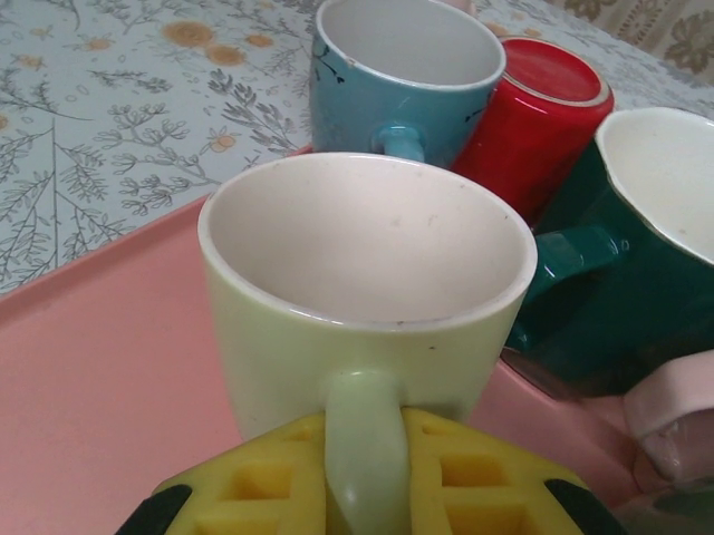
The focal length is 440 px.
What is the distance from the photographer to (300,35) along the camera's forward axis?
378 mm

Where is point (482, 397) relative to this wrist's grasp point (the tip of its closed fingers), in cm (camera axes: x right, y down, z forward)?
(5.5, 2.4, 10.6)

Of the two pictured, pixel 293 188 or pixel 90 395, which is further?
pixel 90 395

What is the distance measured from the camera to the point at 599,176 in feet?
0.43

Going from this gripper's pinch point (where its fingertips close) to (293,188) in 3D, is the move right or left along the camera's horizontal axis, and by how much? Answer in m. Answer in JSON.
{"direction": "left", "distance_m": 0.021}

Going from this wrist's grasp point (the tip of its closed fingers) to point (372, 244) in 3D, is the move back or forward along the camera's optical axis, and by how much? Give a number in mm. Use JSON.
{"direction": "forward", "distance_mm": 54}

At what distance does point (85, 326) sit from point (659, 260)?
0.21 meters

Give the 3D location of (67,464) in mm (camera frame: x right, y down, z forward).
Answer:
(-105, 70, 154)

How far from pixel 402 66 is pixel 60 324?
0.642ft

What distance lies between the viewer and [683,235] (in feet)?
0.53

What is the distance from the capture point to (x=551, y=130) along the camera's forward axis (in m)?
0.22

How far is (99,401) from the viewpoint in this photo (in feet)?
0.55

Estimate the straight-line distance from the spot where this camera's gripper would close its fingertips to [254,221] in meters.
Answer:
0.06

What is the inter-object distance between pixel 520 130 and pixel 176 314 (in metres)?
0.19

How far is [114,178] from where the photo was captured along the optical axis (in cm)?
24.2

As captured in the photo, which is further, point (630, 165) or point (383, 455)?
point (630, 165)

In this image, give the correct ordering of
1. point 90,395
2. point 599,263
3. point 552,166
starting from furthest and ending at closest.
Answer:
1. point 552,166
2. point 90,395
3. point 599,263

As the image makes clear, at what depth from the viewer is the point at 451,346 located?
83mm

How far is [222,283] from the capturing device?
87mm

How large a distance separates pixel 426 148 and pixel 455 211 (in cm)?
5.3

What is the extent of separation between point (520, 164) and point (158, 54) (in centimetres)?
27.4

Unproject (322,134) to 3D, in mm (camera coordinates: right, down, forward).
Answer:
(-17, -59, 194)

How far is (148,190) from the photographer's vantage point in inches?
9.53

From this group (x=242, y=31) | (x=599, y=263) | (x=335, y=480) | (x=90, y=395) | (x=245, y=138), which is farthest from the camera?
(x=242, y=31)

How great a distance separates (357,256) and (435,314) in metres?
0.03

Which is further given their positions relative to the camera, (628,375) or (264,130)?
(264,130)

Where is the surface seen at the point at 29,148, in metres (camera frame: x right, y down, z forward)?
(-0.188, -0.067, 0.244)
